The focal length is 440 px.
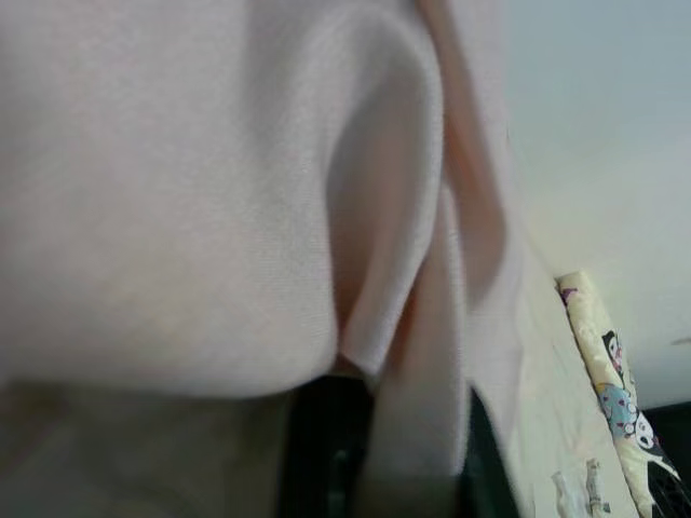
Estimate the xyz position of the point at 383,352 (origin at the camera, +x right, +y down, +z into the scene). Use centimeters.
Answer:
(0.6, 1.5, 7.0)

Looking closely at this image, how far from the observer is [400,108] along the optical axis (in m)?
0.07

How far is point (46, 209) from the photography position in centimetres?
7.1

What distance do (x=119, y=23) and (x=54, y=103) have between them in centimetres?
1.8

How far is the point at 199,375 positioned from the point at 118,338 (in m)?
0.01

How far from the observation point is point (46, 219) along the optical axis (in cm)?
7.1

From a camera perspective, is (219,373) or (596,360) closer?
(219,373)

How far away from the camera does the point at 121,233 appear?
2.84 inches

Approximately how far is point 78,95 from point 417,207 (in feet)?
0.19

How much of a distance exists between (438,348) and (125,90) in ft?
0.22

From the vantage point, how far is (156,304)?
0.07 meters

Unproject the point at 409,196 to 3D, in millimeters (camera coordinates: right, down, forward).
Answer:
(10, -9, 69)

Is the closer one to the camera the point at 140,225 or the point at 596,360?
the point at 140,225

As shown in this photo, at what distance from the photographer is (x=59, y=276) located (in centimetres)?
7.1

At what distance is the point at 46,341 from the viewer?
2.91 inches

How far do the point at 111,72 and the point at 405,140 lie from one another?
5.1 centimetres

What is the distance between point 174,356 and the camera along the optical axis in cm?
7.2

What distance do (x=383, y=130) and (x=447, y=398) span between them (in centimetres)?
4.3

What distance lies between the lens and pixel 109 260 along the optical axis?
71 millimetres

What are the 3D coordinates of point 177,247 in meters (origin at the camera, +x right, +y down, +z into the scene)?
(-0.028, -0.002, 0.073)
